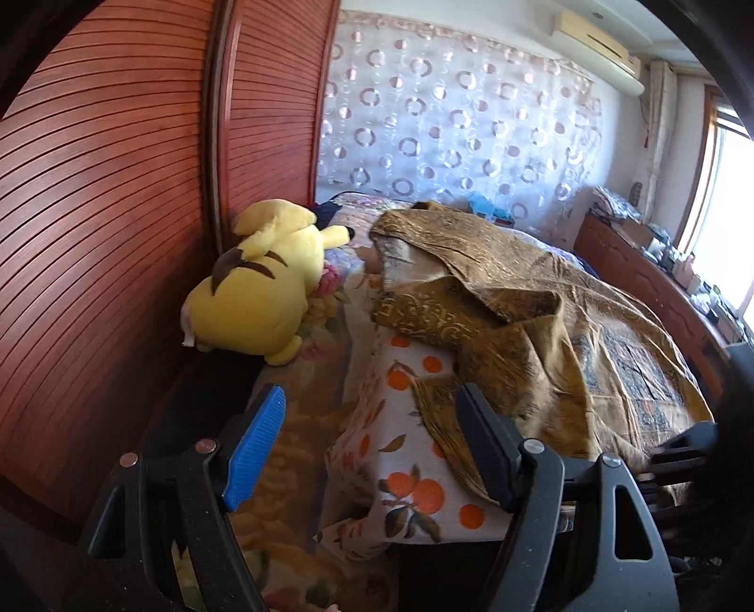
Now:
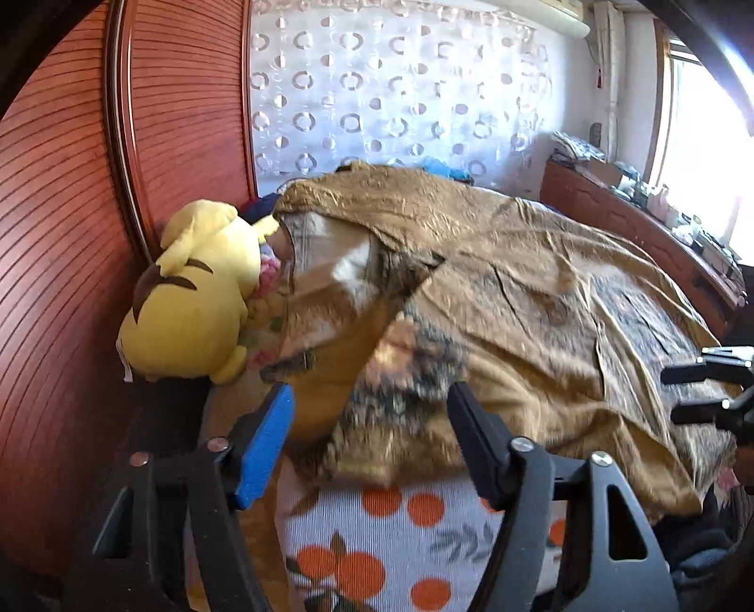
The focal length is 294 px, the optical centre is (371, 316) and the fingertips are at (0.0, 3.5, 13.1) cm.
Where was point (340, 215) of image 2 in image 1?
[421, 246]
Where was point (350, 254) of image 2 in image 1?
[427, 279]
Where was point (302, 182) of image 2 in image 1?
[392, 212]
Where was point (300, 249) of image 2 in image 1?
[389, 267]
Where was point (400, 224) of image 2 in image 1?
[465, 262]
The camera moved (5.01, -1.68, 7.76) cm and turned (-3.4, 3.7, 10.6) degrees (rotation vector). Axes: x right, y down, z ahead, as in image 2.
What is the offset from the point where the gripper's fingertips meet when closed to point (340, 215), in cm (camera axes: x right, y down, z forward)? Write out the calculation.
Match in image 1: (421, 246)
Lens distortion: too large to triangulate
Estimated depth ≈ 26.6 cm
Right of the camera ≈ -2.9 cm
Down from the camera ≈ -9.6 cm
Offset = (right, down, depth) − fingertips = (-2.9, -9.6, 26.6) − (0.0, 3.5, 13.1) = (-2.9, -13.1, 13.5) cm
Between the fingers? no
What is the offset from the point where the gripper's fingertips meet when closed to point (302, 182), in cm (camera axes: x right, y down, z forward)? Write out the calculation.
Match in image 1: (392, 212)
Lens distortion: too large to triangulate
Estimated depth ≈ 28.2 cm
Right of the camera ≈ -7.3 cm
Down from the camera ≈ -14.2 cm
Offset = (right, down, depth) − fingertips = (-7.3, -14.2, 28.2) − (0.0, 3.5, 13.1) = (-7.3, -17.7, 15.1) cm
Between the fingers? no
